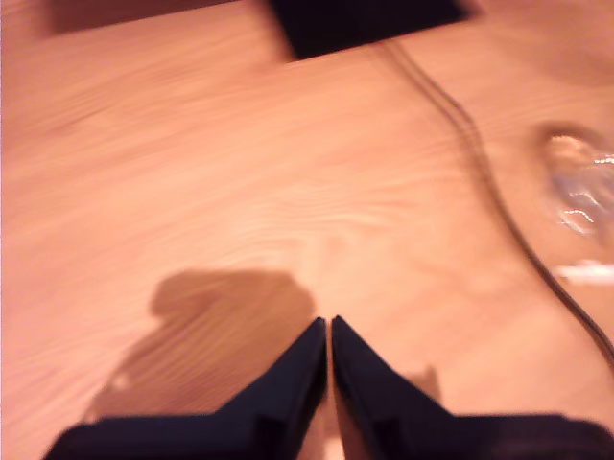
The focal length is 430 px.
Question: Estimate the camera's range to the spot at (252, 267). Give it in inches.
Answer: 11 inches

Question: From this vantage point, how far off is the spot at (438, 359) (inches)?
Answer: 10 inches

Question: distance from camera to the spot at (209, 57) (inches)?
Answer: 14 inches

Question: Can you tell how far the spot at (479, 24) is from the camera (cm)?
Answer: 40 centimetres

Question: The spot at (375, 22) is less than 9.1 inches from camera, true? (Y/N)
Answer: N

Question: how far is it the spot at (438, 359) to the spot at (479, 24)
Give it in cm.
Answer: 31 centimetres

